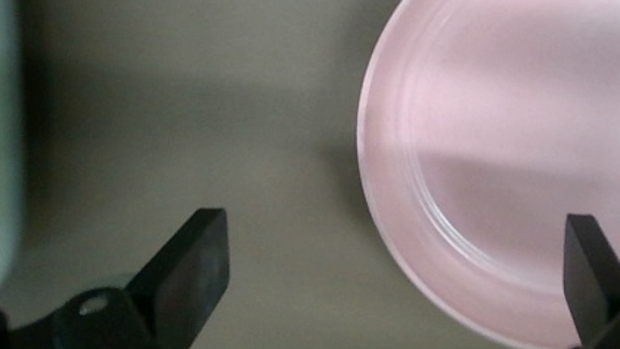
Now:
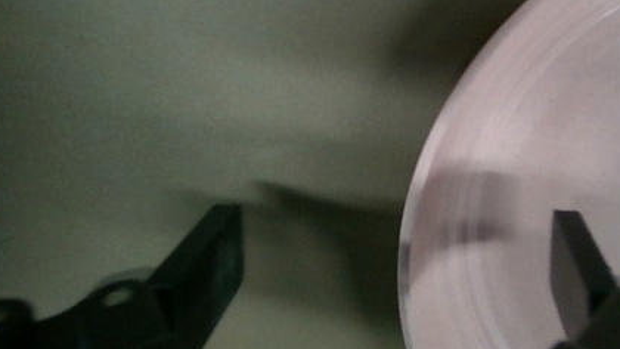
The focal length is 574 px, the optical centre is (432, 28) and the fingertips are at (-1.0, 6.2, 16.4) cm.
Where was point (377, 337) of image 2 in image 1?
[363, 227]
